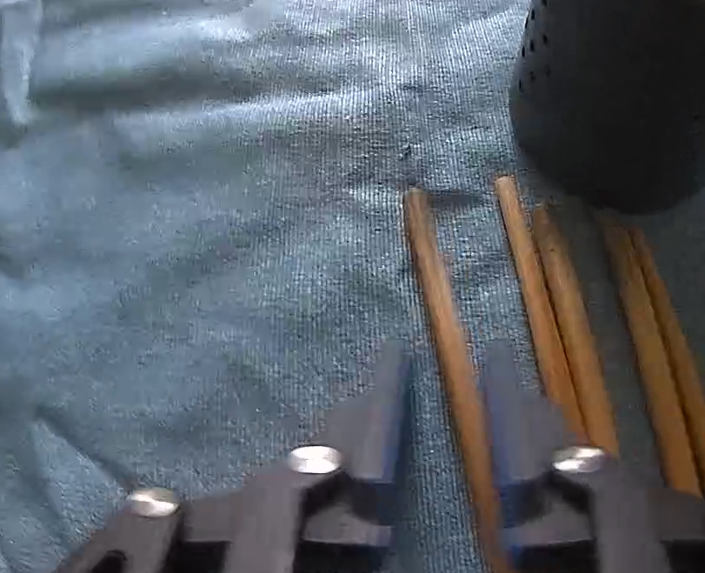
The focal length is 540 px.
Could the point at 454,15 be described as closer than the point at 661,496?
No

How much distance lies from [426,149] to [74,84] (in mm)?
150

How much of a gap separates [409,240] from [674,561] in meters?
0.107

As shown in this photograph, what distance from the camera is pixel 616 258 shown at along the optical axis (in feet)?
0.449

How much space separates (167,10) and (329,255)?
146 millimetres

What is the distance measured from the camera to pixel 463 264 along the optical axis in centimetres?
14.4

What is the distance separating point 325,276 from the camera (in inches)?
5.76

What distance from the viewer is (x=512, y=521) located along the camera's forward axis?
0.076 meters

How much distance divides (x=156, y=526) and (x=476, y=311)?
9.6 centimetres

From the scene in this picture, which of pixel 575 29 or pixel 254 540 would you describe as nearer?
pixel 254 540

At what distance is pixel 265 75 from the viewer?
0.181 m

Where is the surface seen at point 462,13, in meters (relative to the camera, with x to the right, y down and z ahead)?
(0.041, -0.107, 0.188)

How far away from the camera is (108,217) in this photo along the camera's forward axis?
16.1 centimetres

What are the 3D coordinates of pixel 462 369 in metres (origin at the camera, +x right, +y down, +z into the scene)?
(0.027, 0.021, 0.131)

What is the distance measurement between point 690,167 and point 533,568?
113 mm

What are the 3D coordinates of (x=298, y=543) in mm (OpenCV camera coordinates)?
(-9, 36, 69)

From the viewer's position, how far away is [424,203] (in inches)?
6.00

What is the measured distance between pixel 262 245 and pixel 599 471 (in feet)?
0.355

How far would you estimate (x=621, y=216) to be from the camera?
0.475 feet

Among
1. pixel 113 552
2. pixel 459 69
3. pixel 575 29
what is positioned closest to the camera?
pixel 113 552

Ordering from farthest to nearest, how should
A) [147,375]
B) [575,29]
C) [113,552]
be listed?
[147,375] → [575,29] → [113,552]

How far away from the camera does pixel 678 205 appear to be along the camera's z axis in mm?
144

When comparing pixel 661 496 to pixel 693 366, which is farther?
pixel 693 366
